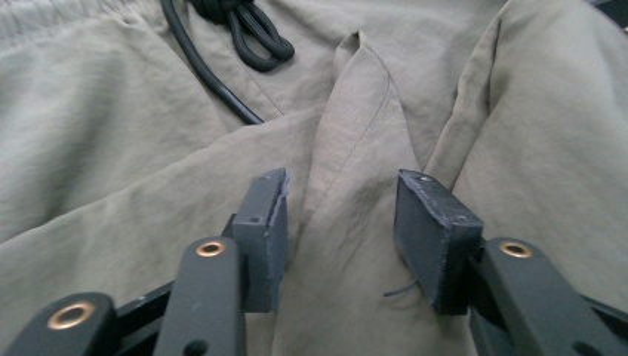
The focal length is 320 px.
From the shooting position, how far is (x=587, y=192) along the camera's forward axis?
88 mm

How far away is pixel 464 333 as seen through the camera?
8.9 centimetres

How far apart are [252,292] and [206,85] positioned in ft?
0.360

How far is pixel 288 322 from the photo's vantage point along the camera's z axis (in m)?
0.093

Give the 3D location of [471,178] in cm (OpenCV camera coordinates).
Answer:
(5.9, 0.0, 11.9)

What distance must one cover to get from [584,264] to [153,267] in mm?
120

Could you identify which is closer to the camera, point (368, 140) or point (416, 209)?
point (416, 209)

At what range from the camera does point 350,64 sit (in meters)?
0.145

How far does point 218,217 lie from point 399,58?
4.78 inches

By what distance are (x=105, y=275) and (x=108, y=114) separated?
79mm

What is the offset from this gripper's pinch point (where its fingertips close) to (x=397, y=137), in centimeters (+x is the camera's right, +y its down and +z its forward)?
(2.3, -2.4, 1.3)

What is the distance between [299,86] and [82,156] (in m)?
0.099

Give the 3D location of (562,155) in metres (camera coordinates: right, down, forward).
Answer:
(0.073, -0.007, 0.094)

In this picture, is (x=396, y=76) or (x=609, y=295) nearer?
(x=609, y=295)

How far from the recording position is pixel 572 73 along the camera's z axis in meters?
0.105

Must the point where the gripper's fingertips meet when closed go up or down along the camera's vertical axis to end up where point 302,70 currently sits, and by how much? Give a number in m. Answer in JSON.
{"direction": "up", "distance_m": 0.061}

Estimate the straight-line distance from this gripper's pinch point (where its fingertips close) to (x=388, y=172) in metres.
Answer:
0.020

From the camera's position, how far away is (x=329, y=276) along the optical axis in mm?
98

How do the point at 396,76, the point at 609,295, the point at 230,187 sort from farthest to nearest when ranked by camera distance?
the point at 396,76, the point at 230,187, the point at 609,295

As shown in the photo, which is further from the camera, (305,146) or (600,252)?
(305,146)

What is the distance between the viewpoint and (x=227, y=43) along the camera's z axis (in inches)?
6.31

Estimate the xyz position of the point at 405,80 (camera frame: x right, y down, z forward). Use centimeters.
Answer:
(4.5, -4.8, 15.9)

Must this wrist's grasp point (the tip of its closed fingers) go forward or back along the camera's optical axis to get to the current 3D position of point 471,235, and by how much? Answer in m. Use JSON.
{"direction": "back", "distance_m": 0.041}

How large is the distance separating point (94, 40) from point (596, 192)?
8.17 inches

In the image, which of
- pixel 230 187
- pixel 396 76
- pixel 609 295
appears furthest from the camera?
pixel 396 76

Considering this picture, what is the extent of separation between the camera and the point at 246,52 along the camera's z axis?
15.5 cm

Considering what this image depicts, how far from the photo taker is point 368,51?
0.498ft
